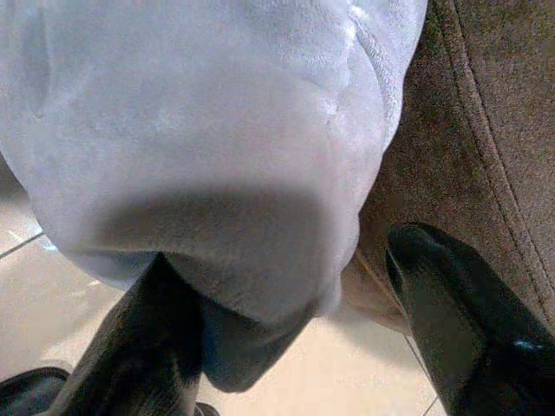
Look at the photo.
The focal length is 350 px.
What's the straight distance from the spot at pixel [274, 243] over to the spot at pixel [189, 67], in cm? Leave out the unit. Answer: 3.6
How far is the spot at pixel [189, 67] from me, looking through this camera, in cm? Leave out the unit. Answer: 6.4
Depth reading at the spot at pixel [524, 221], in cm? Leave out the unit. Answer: 16.2
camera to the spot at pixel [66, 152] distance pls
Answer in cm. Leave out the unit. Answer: 6.9
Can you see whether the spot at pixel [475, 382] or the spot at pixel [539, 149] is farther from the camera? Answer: spot at pixel [539, 149]
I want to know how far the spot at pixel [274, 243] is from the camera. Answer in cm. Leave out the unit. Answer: 6.4
